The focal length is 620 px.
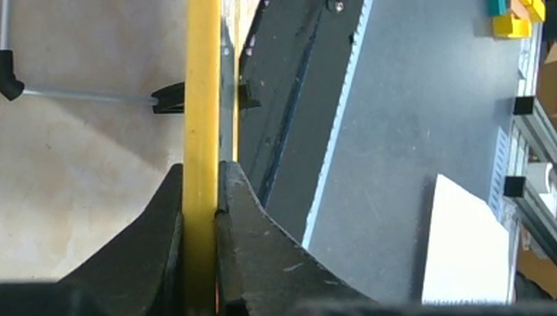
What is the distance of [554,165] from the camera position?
982mm

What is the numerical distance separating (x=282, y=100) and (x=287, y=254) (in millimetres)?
386

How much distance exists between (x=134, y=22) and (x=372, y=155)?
291mm

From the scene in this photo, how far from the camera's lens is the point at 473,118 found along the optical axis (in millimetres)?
779

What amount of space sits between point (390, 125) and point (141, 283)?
21.54 inches

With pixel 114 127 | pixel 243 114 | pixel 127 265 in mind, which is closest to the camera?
pixel 127 265

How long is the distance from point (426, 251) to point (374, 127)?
15.6 centimetres

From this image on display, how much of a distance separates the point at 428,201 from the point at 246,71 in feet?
1.009

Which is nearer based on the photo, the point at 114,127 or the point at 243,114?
the point at 114,127

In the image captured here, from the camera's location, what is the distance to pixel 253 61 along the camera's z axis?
448 mm

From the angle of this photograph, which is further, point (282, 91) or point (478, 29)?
point (478, 29)

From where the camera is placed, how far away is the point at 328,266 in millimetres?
520

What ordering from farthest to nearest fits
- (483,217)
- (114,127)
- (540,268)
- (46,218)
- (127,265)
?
(540,268) → (483,217) → (114,127) → (46,218) → (127,265)

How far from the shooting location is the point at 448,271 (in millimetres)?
685

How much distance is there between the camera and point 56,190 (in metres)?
0.317

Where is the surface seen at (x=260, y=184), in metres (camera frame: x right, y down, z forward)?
(-0.014, 0.018, 0.453)

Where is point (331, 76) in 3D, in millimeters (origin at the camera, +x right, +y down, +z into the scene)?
(44, -70, 530)

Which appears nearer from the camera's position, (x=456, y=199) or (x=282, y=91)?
(x=282, y=91)

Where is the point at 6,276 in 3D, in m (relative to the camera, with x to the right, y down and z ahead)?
(-0.134, 0.059, 0.294)

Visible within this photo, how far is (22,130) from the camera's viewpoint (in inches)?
11.80

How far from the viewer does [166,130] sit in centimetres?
38.0

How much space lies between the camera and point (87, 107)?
13.08 inches

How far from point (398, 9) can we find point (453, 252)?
0.268 meters
